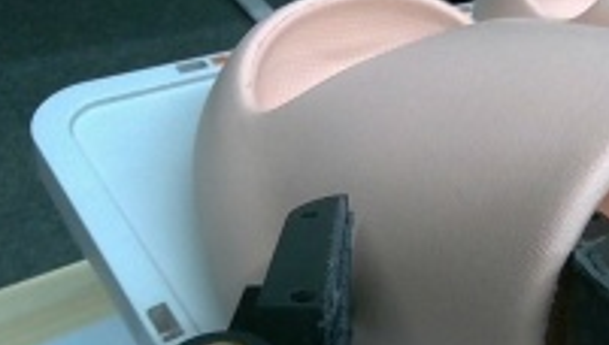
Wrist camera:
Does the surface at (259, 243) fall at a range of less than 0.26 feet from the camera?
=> nope
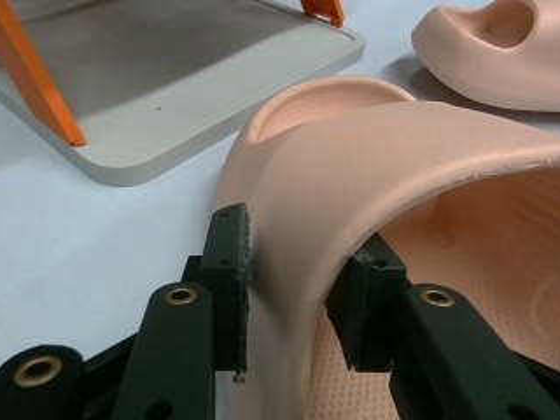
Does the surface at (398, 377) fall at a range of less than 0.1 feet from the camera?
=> nope
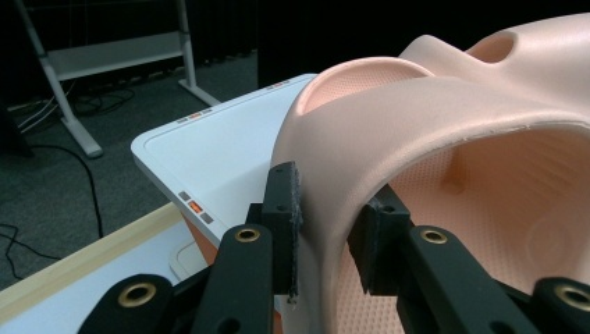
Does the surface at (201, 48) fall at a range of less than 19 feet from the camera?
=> yep
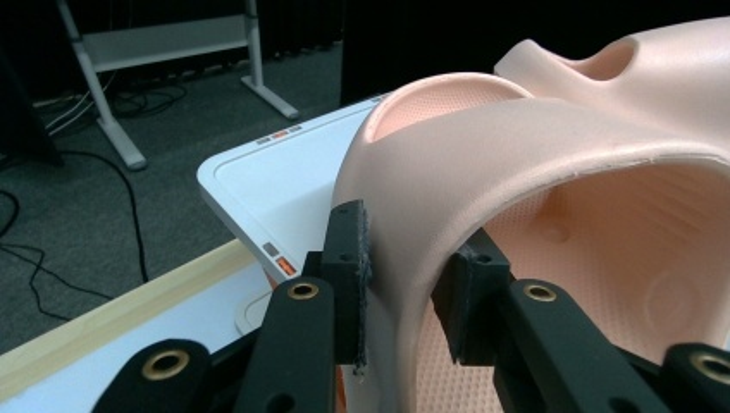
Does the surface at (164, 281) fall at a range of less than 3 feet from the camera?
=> yep
